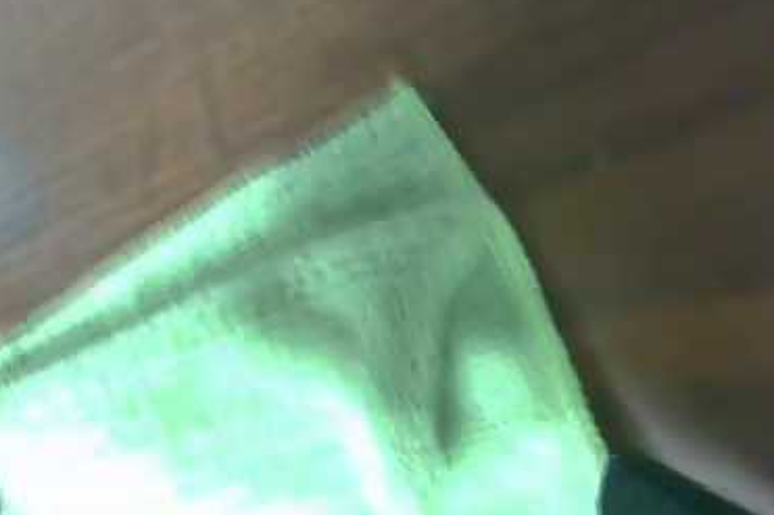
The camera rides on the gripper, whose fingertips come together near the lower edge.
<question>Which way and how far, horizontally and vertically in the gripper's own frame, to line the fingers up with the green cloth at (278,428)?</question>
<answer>left 2 millimeters / down 29 millimeters</answer>
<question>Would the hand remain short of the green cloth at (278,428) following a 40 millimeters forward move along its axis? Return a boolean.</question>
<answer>true</answer>
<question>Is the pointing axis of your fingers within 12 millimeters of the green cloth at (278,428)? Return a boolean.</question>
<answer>false</answer>
